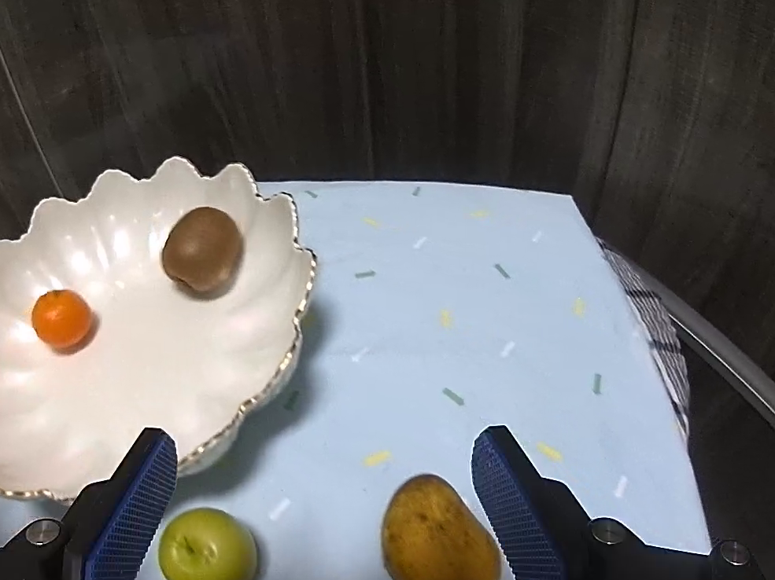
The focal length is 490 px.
> To slide the kiwi at (204, 242) horizontally in the image until it touches the orange at (60, 313), which way does the kiwi at (204, 242) move, right or left?
left
> Which side of the orange at (60, 313), left or right from the camera's view, is farther from the kiwi at (204, 242) for a hand to reach in?
left
